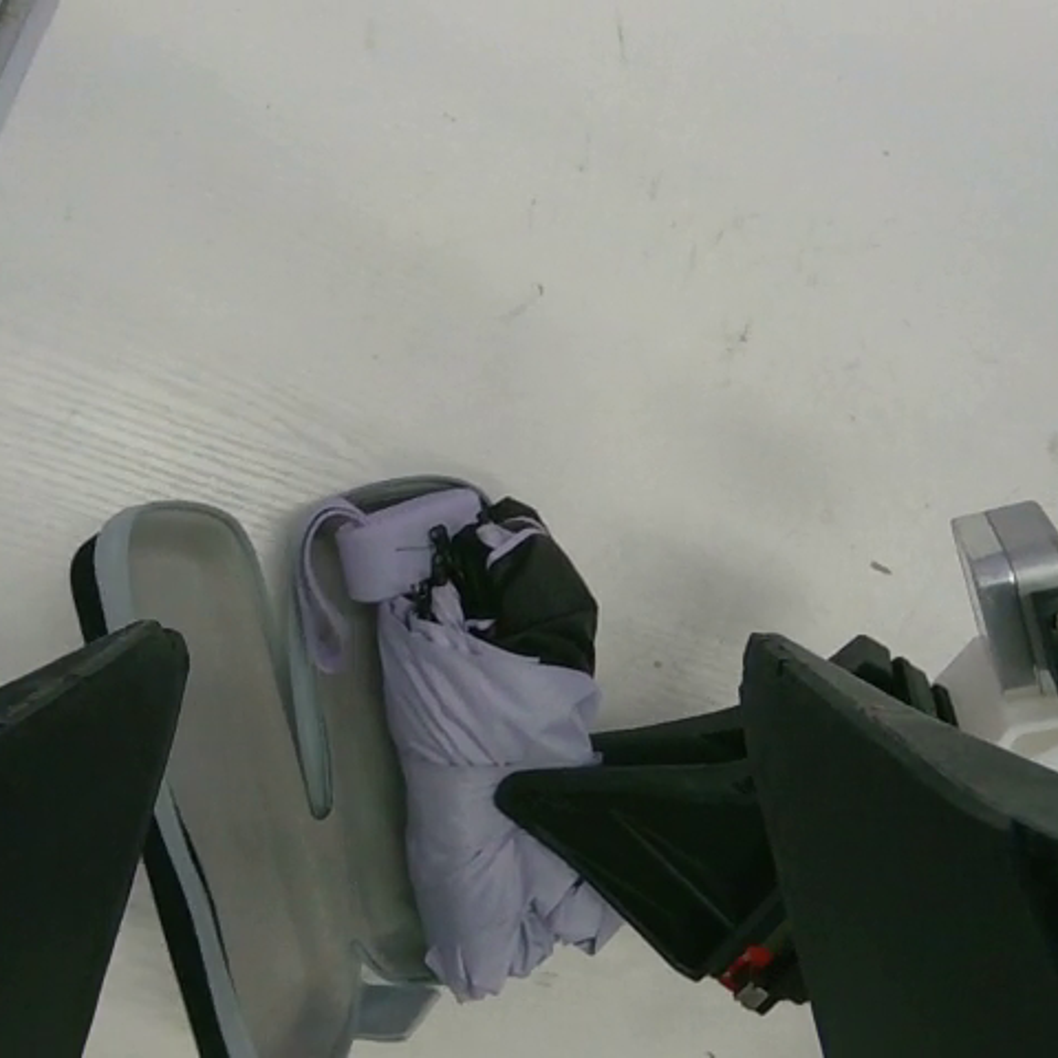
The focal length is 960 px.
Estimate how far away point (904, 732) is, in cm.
9.9
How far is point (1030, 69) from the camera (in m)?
0.484
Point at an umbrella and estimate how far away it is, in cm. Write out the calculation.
Position in the image: (459, 567)
Edge pixels: (398, 751), (598, 696)
Span in pixels = √((598 − 398)² + (751 − 696)²) = 207 px
Actual span ≈ 6.9 cm
Depth = focal length × actual span ÷ span in pixels = 960 × 6.9 ÷ 207 = 32.0 cm
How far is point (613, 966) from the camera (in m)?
0.383
